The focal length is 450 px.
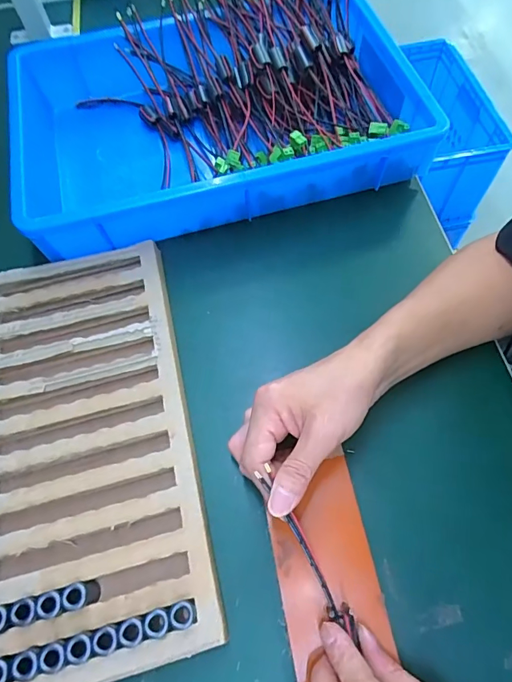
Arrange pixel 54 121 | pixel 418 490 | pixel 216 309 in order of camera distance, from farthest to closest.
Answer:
pixel 54 121 → pixel 216 309 → pixel 418 490

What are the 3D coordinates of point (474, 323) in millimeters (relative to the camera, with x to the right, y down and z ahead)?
(189, -15, 374)

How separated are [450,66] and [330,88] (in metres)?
0.68

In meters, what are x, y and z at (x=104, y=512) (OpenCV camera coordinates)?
(-0.115, 0.131, 0.348)

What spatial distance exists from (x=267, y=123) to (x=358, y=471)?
38.7cm

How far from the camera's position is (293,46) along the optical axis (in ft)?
1.67

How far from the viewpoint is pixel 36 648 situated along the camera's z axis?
31.1 centimetres

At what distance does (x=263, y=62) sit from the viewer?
0.50 m

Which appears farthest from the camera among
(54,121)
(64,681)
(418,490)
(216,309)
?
(54,121)

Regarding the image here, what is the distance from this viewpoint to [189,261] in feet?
1.55

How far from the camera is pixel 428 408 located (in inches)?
14.99

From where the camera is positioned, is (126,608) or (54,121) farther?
(54,121)

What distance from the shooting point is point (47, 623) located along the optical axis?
32.1 cm

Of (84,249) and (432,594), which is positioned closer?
(432,594)

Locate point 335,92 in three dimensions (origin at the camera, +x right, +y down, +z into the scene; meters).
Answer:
(0.092, -0.288, 0.509)

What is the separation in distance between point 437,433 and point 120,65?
542 mm

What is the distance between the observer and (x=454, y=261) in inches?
15.48

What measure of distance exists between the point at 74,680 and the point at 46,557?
8.6cm

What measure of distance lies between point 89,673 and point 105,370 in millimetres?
222

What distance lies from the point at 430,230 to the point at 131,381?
0.35m

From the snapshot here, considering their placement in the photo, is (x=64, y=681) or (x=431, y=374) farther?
(x=431, y=374)

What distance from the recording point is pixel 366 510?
1.168 ft

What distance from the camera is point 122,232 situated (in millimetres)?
457
